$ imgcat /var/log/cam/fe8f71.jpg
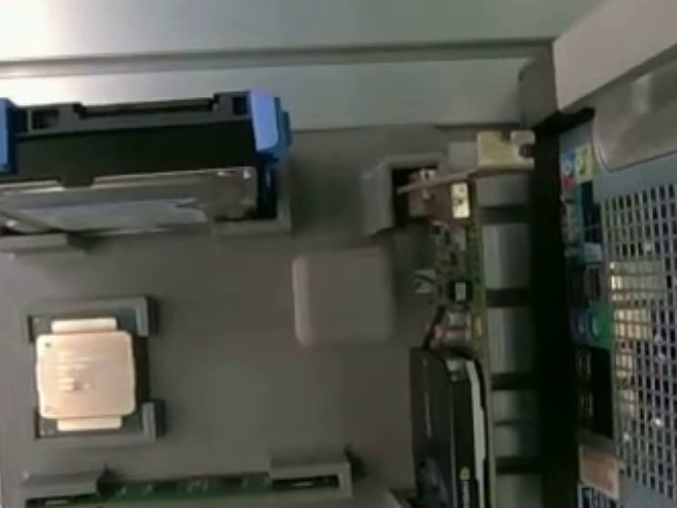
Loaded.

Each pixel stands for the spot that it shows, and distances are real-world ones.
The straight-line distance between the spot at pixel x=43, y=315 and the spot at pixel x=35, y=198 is 13.0 cm.
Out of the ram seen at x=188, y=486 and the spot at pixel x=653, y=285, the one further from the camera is the ram seen at x=188, y=486.
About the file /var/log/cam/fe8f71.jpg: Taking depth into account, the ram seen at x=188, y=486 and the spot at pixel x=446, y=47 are 24.0 cm apart.
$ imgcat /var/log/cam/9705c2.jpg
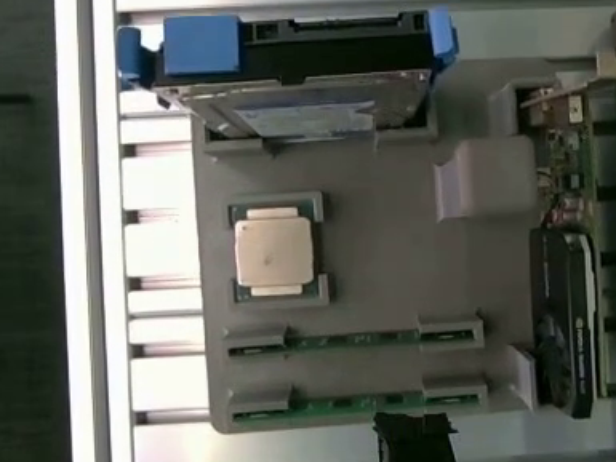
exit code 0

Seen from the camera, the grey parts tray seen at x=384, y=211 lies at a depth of 36.8 cm.
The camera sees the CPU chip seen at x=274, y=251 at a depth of 36.1 cm.
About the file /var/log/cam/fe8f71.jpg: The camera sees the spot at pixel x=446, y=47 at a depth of 39.6 cm.
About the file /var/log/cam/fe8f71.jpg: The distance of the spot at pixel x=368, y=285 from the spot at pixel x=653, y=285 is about 12.2 cm.
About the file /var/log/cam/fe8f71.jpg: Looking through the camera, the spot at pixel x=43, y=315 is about 34.8 cm away.
